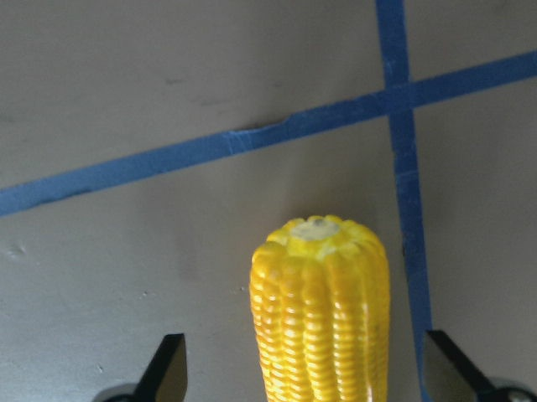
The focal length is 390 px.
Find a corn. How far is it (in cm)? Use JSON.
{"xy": [320, 280], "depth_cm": 12.3}
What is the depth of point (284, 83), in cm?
14.0
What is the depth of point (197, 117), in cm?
14.1
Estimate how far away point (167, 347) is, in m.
0.134
